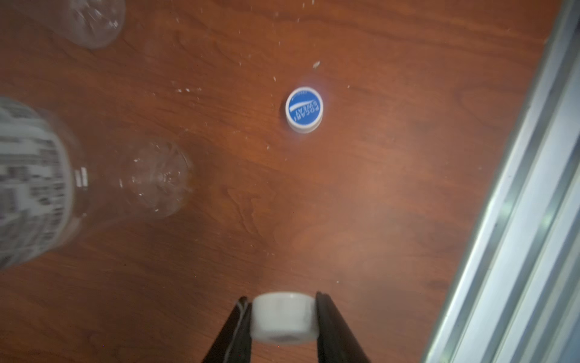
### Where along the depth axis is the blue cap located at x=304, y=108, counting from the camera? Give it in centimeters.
16.6 centimeters.

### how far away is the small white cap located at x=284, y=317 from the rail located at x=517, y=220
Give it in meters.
0.208 meters.

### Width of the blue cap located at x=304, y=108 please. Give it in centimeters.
3.2 centimeters.

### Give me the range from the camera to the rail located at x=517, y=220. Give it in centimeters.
16.4 centimeters.

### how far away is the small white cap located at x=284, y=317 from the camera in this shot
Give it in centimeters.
7.9 centimeters.

